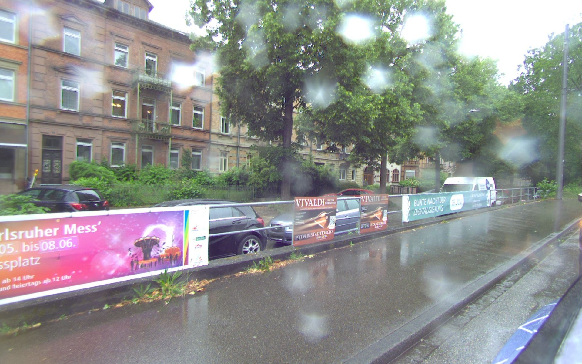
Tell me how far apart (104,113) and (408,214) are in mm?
22109

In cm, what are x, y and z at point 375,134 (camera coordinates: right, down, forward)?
(485, -234, 1651)

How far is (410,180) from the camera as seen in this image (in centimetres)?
4970

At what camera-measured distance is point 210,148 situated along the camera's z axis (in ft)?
90.1

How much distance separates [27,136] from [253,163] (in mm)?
14608

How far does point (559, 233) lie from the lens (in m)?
8.03

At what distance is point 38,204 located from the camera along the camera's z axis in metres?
10.1

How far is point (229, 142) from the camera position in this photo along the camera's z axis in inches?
1128

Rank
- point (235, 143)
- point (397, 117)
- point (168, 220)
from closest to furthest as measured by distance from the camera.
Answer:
point (168, 220) < point (397, 117) < point (235, 143)

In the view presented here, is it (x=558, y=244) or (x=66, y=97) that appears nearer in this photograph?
(x=558, y=244)

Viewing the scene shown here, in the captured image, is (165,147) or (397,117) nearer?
(397,117)

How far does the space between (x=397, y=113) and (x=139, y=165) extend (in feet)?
63.4

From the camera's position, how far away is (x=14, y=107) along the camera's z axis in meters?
18.6

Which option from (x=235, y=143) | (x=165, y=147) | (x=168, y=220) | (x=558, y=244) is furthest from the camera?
(x=235, y=143)

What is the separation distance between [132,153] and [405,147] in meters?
26.4

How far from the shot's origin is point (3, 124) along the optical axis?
17930mm

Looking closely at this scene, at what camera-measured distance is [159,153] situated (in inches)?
965

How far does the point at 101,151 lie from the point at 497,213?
24.0m

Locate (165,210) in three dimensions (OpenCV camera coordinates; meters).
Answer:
(-1.53, 0.39, 3.79)

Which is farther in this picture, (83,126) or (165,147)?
(165,147)

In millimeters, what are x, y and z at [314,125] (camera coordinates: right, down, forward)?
(2139, -4031, 23746)

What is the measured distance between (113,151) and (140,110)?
3.60 m

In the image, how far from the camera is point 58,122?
65.0 ft
